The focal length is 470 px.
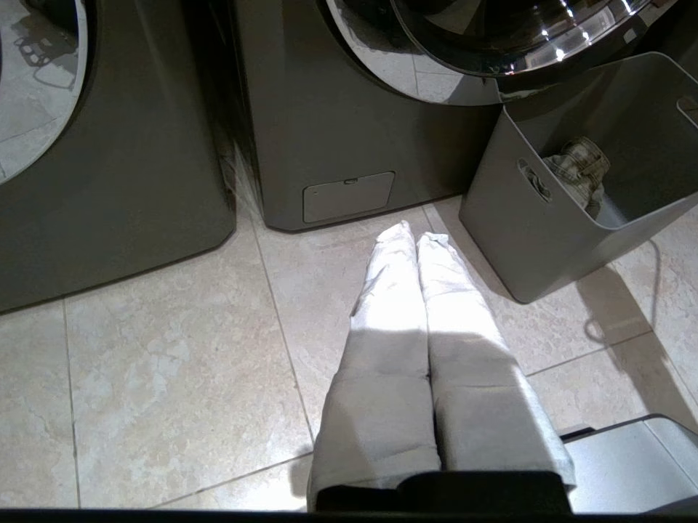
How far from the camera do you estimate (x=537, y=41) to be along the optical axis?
0.642 meters

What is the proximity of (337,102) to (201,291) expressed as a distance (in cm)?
41.5

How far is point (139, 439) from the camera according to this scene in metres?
0.720

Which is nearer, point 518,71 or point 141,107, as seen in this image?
point 141,107

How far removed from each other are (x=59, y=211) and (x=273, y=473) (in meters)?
0.473

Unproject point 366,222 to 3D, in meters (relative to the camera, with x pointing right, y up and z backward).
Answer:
(0.033, 0.076, -0.930)

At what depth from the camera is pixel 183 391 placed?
2.484 ft

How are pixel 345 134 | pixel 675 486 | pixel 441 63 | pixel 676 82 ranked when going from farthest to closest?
1. pixel 676 82
2. pixel 345 134
3. pixel 441 63
4. pixel 675 486

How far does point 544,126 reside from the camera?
2.700ft

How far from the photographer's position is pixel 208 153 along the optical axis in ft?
2.223

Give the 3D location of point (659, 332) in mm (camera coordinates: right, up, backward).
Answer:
(590, -135, -866)

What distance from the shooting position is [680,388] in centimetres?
81.6

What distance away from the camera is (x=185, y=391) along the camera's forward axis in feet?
2.488

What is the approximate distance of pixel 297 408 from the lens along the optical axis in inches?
29.69

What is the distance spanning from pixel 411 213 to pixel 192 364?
496 millimetres

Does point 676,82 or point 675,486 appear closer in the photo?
point 675,486

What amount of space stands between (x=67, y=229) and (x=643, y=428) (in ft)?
2.560

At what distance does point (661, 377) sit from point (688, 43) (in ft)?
1.919

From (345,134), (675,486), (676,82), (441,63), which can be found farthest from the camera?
(676,82)

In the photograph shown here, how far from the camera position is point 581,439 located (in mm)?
517

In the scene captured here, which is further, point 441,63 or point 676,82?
point 676,82

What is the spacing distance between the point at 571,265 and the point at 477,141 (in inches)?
10.44

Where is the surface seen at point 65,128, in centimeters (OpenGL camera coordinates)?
(-30.3, 14.2, -52.0)
